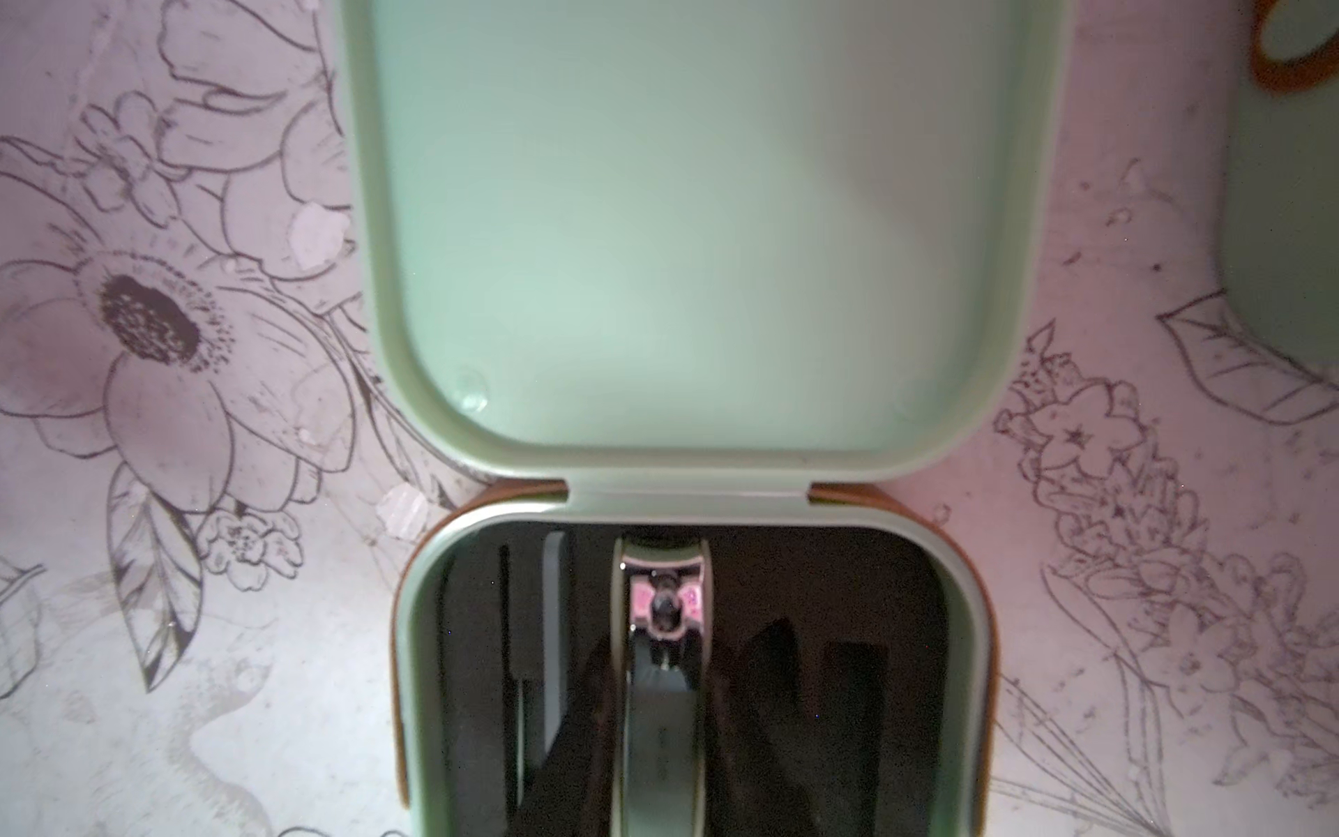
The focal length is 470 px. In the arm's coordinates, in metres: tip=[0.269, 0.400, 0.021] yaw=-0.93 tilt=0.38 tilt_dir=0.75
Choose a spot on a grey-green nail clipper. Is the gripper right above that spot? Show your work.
Grey-green nail clipper: pixel (662, 755)
Going straight down, the gripper lands at: (664, 644)
Gap right in the picture: about 0.001 m
Gap up in the picture: about 0.007 m (as if seen from straight overhead; perspective puts the point's pixel below the landing spot)
Picture right, in the arm's axes = (cos(yaw), sin(yaw)) = (cos(-0.93), sin(-0.93)) = (0.598, -0.802)
Picture up, in the arm's axes = (-sin(yaw), cos(yaw)) = (0.802, 0.598)
Move = gap right * picture right + gap up * picture up = 0.001 * (0.598, -0.802) + 0.007 * (0.802, 0.598) = (0.006, 0.003) m
New position = tip + move = (0.269, 0.400) + (0.006, 0.003) = (0.275, 0.403) m
Distance to move = sqrt(0.006^2 + 0.003^2) = 0.007 m
Lined up (within 0.02 m)? 0.007 < 0.02, so yes
